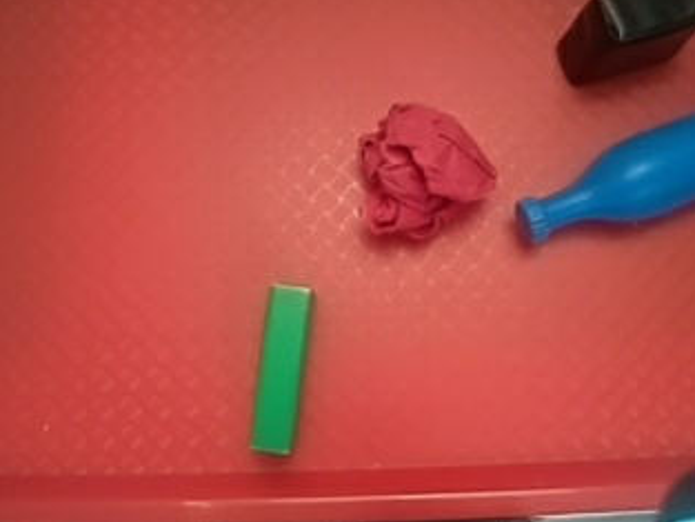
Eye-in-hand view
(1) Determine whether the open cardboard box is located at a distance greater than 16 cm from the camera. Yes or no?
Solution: no open cardboard box in view
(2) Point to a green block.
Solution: (280, 365)
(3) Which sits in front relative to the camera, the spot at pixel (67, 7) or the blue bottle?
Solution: the blue bottle
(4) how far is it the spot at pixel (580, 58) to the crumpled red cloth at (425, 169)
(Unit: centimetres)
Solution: 8.9 cm
